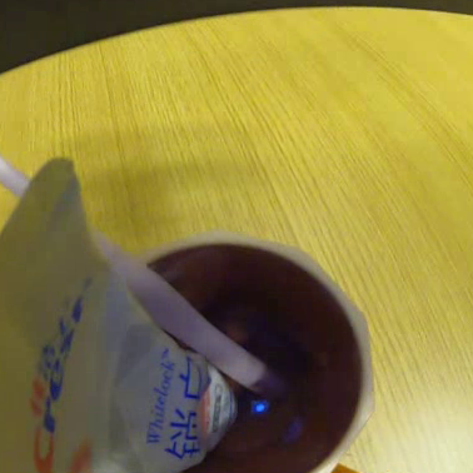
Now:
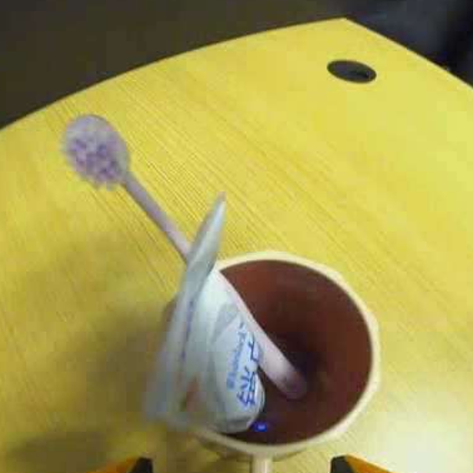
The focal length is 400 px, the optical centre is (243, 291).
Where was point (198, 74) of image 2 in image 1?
[457, 32]
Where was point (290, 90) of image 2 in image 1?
out of view
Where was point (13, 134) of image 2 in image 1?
[290, 18]
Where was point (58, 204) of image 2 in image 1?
[365, 88]
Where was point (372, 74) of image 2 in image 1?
out of view
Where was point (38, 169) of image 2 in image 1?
[332, 54]
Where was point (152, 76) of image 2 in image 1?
[418, 19]
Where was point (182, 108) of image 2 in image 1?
[455, 54]
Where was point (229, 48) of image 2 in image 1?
out of view
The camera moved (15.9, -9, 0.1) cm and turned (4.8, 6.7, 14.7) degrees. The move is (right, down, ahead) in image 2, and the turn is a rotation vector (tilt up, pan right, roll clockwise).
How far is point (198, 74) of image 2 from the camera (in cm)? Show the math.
In image 1: (457, 32)
Lens distortion: too large to triangulate
Depth ≈ 35.6 cm
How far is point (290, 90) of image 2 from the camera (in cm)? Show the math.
In image 1: out of view, so can't triangulate
Depth ≈ 35.0 cm
